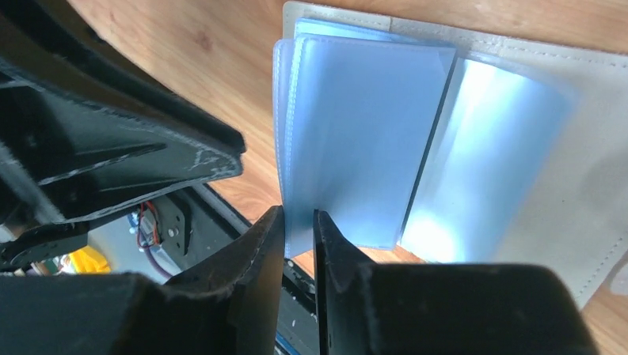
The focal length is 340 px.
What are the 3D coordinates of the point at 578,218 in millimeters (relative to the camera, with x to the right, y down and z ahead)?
(95, 15, 122)

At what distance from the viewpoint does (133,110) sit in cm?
13.3

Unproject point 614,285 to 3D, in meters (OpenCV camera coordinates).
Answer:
(0.108, 0.039, 0.123)

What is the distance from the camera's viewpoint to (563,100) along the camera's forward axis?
111mm

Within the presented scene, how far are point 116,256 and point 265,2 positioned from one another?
0.562 m

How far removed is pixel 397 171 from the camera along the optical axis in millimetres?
146

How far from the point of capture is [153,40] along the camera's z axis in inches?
10.27

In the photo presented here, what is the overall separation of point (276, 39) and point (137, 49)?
0.546ft

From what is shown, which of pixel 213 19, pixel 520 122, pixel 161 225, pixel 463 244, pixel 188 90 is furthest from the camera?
pixel 161 225

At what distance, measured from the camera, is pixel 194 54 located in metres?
0.233

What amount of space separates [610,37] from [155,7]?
261mm

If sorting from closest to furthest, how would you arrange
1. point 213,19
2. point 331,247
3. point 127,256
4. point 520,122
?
1. point 331,247
2. point 520,122
3. point 213,19
4. point 127,256

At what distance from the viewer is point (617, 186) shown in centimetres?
11.1

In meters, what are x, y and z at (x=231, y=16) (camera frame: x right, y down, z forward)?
(-0.048, -0.094, 0.197)

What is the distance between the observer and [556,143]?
0.382 feet

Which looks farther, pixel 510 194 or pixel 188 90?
pixel 188 90

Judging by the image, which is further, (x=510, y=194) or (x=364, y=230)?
(x=364, y=230)

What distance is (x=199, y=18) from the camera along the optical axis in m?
0.215

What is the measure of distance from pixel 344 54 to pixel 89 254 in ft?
2.320

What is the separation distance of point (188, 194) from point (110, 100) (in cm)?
19.8

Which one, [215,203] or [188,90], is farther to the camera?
[215,203]

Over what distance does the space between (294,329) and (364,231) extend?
0.529 feet

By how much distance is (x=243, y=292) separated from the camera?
0.232 ft
